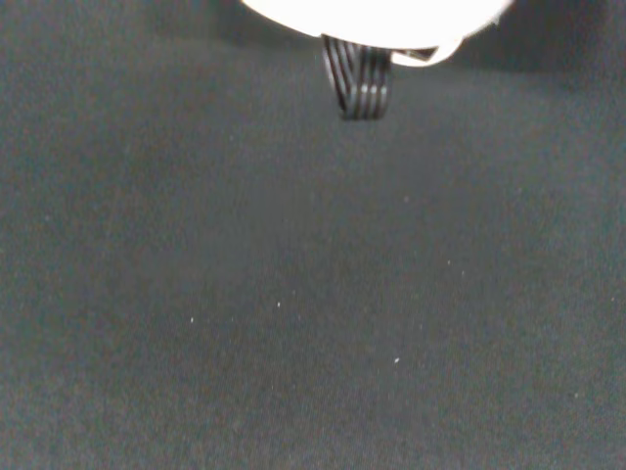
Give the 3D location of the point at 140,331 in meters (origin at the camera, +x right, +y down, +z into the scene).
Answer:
(-0.058, 0.032, 0.199)

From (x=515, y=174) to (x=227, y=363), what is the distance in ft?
0.388

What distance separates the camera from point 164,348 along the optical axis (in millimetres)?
198

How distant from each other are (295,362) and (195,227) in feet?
0.189

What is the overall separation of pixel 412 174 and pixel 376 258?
3.3cm

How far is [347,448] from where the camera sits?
191 millimetres

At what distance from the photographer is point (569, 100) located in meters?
0.215

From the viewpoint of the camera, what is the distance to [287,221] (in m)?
0.207

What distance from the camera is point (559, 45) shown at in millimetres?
220

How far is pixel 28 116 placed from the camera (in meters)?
0.216

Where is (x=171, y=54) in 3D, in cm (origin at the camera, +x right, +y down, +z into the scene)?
(-5.3, -6.7, 22.0)

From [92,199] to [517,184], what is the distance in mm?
148

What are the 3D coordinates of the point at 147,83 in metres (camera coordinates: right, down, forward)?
(-0.061, -0.055, 0.218)

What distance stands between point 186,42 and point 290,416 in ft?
0.453

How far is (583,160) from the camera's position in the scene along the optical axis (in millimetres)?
211

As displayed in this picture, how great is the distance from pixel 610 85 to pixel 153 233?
0.171 meters

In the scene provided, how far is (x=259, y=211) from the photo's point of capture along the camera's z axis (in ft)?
0.681

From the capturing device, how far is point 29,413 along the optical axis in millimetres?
194
